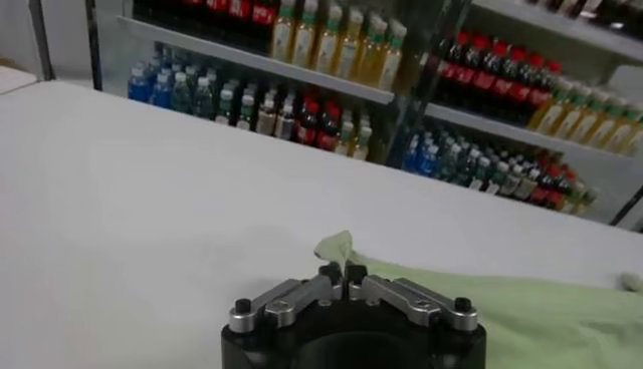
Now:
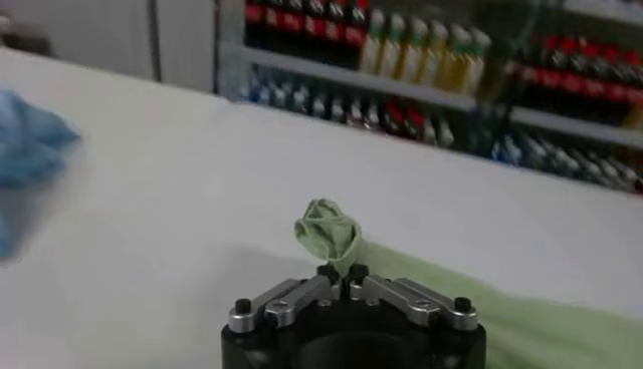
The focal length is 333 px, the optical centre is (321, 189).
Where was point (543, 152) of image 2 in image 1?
[458, 149]
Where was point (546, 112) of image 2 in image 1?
[460, 109]
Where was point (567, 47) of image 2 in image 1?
[480, 44]
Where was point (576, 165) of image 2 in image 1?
[487, 163]
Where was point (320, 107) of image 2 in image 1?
[229, 95]
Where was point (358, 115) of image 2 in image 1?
[271, 106]
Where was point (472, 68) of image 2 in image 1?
[389, 60]
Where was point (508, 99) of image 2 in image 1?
[424, 94]
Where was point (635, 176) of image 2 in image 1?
[539, 175]
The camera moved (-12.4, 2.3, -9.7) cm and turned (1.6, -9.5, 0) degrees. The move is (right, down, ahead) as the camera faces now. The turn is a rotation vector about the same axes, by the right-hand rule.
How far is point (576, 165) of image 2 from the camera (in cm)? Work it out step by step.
Same point in image 1: (487, 163)
Lens distortion: small
Without the rotation = (487, 163) rotated by (-1.6, 9.5, 0) degrees = (562, 170)
Parallax in x = 562 − 576 = -14 px
Pixels from centre = 562 − 321 = 241 px
Depth = (focal length × move right − pixels from centre × move ahead) / parallax = (333 × (-12.4) − 241 × (-9.7)) / (-14) = (-4129.2 − (-2337.7)) / (-14) = -1791.5 / (-14) = 128.0 cm
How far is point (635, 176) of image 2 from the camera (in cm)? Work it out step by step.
Same point in image 1: (539, 175)
Lens distortion: small
Without the rotation = (539, 175) rotated by (-1.6, 9.5, 0) degrees = (628, 183)
Parallax in x = 628 − 635 = -7 px, too small to triangulate
Depth by eye ≈ 124.8 cm
